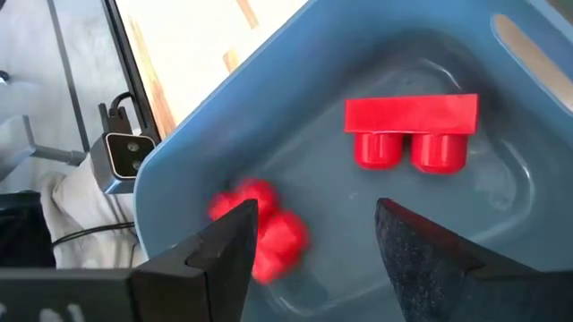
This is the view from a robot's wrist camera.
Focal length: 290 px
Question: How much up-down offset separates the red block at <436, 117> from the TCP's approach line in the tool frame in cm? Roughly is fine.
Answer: Up: 3 cm.

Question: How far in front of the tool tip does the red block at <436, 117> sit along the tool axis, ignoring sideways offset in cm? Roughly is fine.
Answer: 4 cm.

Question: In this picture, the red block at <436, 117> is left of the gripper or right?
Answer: Right.

